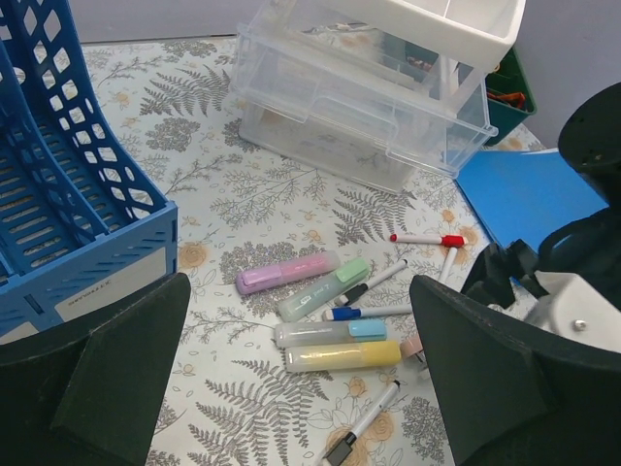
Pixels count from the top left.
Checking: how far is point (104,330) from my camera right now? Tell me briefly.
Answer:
Maybe 88 mm.
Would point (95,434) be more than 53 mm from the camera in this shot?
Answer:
Yes.
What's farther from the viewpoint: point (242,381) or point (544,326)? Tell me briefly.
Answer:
That's point (242,381).
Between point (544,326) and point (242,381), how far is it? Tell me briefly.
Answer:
253 mm or so.
